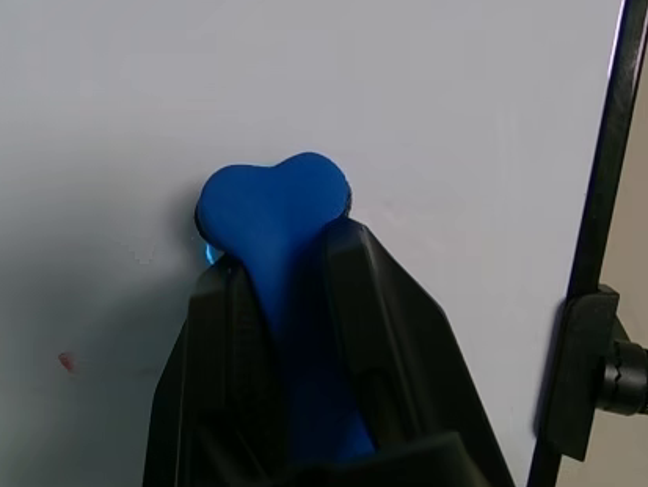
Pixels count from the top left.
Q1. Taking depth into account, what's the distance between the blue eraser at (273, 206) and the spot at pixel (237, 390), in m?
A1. Close to 0.044 meters.

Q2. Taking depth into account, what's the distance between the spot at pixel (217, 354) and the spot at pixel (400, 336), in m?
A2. Close to 0.028 meters.

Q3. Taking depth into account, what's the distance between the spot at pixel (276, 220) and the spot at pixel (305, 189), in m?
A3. Close to 0.009 meters.

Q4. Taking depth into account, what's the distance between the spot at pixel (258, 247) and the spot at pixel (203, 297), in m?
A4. Close to 0.016 meters.

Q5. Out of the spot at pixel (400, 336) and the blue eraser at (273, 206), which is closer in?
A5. The spot at pixel (400, 336) is closest.

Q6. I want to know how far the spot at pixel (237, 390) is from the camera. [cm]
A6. Maybe 9.3 centimeters.

